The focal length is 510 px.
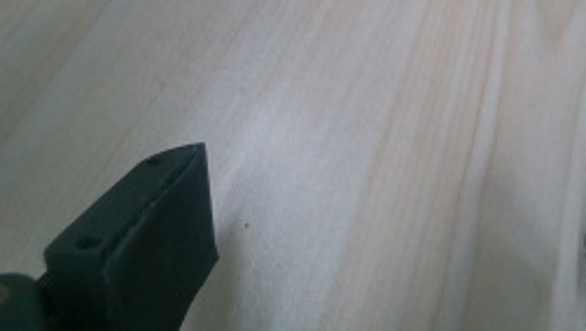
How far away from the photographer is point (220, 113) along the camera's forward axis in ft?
0.42

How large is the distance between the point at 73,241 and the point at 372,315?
0.208ft

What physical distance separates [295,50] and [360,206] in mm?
47

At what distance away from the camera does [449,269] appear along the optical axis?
11.0cm

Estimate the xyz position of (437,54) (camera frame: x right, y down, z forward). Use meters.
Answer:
(0.040, -0.030, 0.134)

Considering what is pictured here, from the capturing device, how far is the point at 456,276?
4.31 inches

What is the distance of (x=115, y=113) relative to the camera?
0.424ft

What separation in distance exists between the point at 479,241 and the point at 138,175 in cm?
7.4

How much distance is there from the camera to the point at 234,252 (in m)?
0.11

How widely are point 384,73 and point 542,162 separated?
46mm

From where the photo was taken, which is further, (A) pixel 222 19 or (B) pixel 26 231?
(A) pixel 222 19

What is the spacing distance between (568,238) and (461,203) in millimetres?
26

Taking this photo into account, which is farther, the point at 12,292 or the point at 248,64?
the point at 248,64

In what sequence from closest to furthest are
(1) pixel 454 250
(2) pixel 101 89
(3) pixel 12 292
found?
(3) pixel 12 292, (1) pixel 454 250, (2) pixel 101 89

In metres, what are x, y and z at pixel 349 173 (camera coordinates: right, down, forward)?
(0.014, 0.002, 0.120)

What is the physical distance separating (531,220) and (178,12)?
0.350 ft

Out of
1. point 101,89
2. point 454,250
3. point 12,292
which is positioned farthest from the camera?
point 101,89

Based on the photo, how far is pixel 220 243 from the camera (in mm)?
114

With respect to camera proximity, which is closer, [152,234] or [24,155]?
[152,234]

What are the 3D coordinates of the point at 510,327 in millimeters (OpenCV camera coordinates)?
(46, 34, 104)

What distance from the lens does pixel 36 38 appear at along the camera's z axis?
139mm

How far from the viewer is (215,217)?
0.12 metres

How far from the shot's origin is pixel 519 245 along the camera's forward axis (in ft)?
0.37
